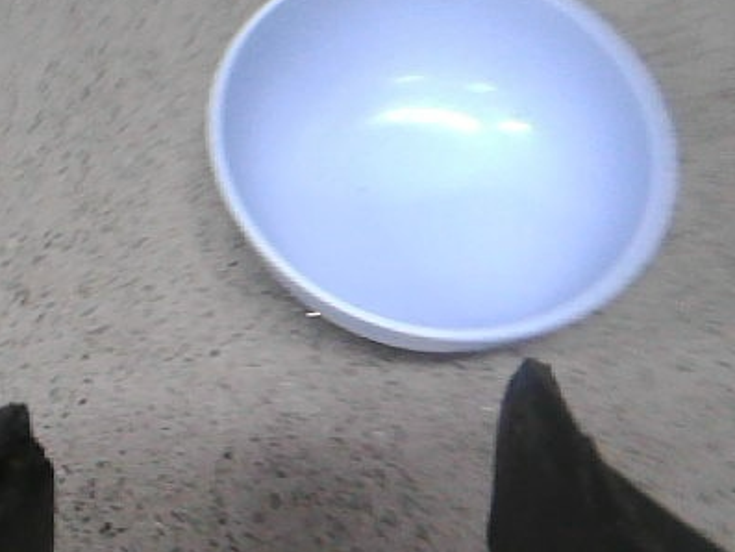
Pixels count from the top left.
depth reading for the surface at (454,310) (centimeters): 29.7
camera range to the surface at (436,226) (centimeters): 31.1
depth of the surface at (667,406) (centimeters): 29.7
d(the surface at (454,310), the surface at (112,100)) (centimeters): 14.4
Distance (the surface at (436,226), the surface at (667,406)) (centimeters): 9.2
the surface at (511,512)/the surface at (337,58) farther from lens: surface at (337,58)
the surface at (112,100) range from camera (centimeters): 32.5
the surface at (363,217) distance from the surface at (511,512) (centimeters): 20.0
